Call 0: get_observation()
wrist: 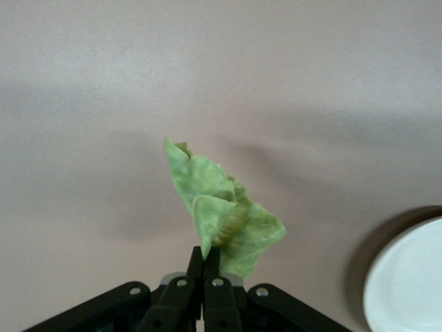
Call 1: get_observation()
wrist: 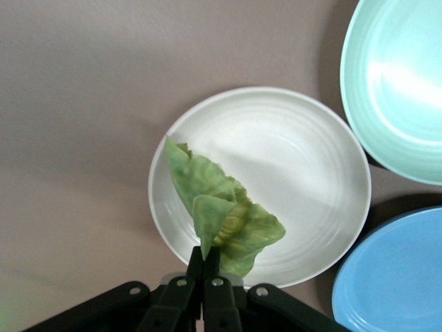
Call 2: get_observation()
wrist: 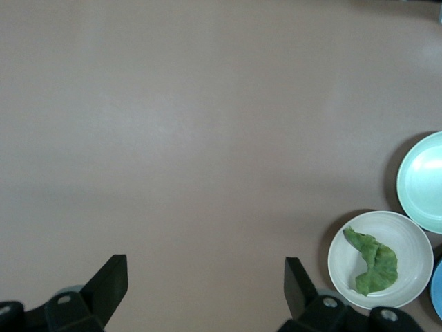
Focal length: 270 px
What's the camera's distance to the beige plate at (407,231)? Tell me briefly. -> Looks like 0.519m.
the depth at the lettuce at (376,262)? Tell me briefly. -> The lettuce at (376,262) sits about 0.527m away.
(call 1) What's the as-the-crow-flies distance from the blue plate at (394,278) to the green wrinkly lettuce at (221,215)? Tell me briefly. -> 0.242m
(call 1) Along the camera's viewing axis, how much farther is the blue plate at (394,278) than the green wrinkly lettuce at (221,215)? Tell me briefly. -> By about 0.134m.
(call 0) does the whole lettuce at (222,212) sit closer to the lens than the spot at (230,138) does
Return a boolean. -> true
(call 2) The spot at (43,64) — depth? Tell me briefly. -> Roughly 0.562m.
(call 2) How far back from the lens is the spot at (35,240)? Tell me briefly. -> 0.587m.
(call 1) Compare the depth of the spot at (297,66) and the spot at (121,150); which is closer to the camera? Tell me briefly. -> Looks like the spot at (297,66).
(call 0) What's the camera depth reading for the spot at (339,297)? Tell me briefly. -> Around 0.341m.
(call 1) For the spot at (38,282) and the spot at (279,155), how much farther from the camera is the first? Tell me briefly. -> 0.085m, approximately.
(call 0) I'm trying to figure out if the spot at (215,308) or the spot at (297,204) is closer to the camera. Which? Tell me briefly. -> The closer one is the spot at (215,308).
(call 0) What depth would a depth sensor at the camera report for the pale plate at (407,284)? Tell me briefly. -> Its depth is about 0.325m.
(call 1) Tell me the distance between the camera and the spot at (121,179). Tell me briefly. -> I'd estimate 0.276m.
